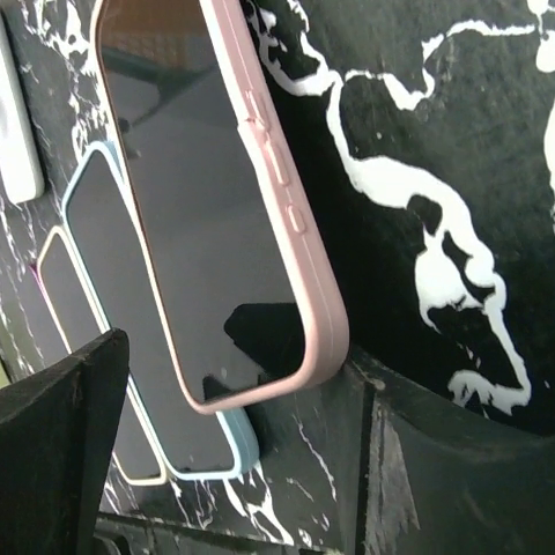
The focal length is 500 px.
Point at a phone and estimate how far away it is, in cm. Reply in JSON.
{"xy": [205, 442], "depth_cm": 21.0}
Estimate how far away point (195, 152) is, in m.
0.144
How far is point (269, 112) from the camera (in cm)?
12.2
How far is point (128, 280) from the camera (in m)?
0.223
